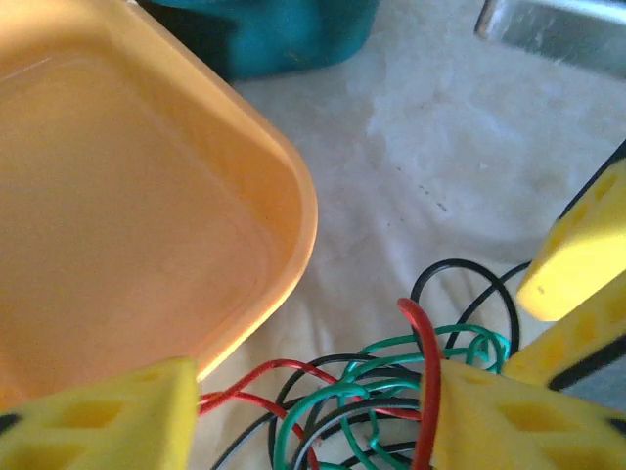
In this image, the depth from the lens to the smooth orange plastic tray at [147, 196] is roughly 20.5 centimetres.
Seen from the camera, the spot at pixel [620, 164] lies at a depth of 12.2 centimetres.
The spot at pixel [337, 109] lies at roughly 24.2 centimetres from the camera.
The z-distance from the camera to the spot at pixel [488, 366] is 17.7 centimetres.
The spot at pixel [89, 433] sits 6.1 centimetres from the camera.
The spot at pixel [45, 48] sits 23.7 centimetres from the camera.
